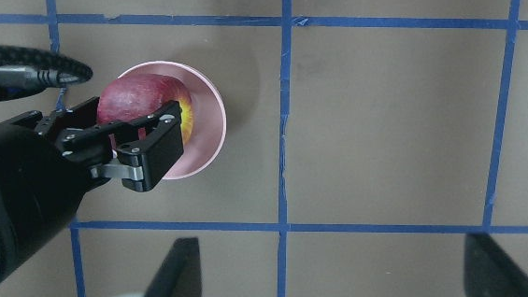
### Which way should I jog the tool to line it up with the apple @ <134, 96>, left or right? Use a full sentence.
Relative to the end effector, the apple @ <134, 96> falls on the left.

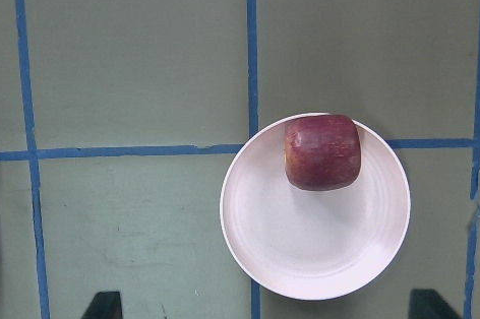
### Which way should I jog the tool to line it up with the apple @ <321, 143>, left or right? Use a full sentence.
Relative to the end effector, the apple @ <321, 143> falls on the right.

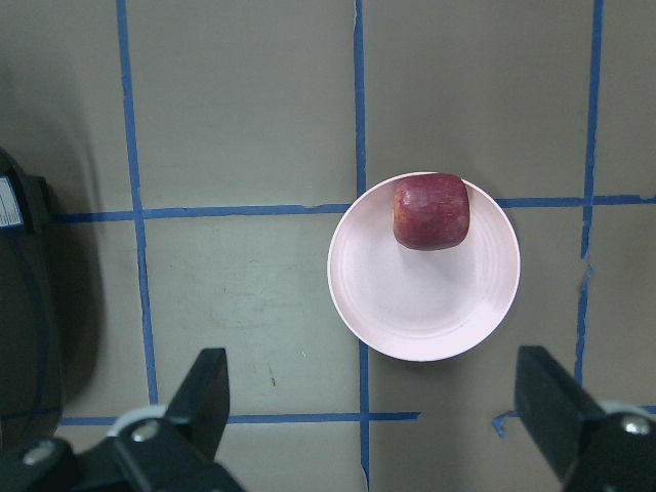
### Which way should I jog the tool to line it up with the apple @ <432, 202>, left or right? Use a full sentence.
Relative to the end effector, the apple @ <432, 202> falls on the right.

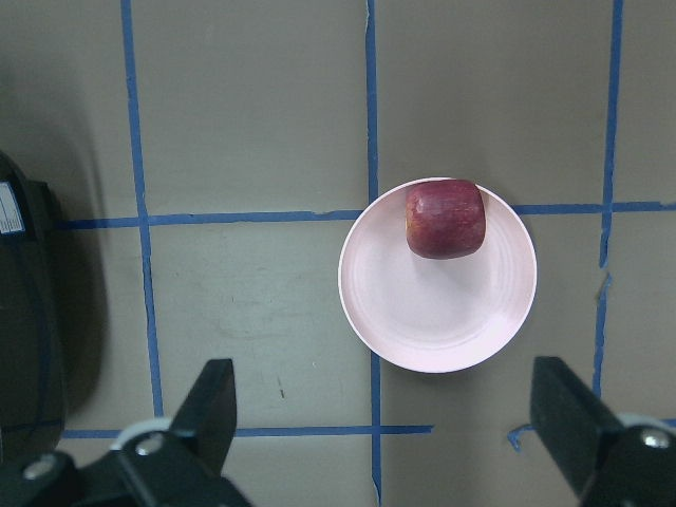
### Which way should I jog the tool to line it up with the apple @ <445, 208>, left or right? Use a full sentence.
Relative to the end effector, the apple @ <445, 208> falls on the right.

